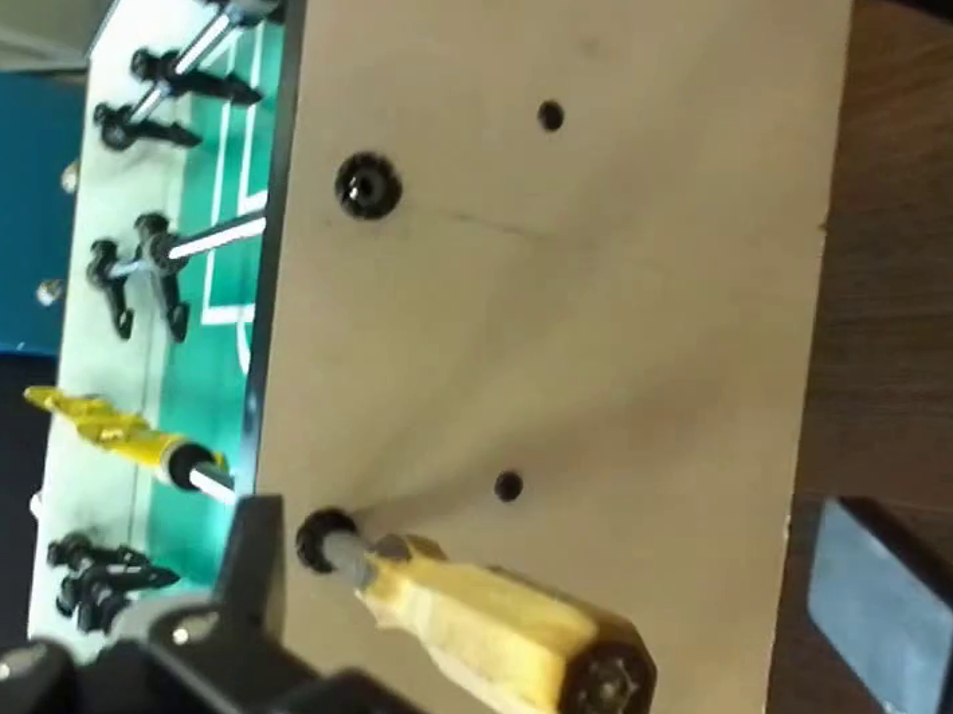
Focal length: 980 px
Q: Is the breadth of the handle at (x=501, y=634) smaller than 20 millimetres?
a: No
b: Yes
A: a
